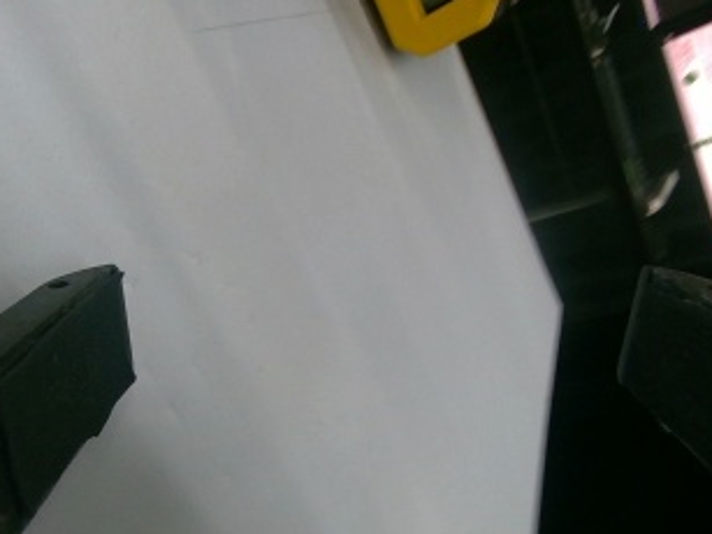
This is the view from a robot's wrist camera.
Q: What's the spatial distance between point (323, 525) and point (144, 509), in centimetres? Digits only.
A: 5.8
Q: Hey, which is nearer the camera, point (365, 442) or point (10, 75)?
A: point (10, 75)
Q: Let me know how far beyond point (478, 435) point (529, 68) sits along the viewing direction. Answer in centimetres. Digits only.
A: 141.8
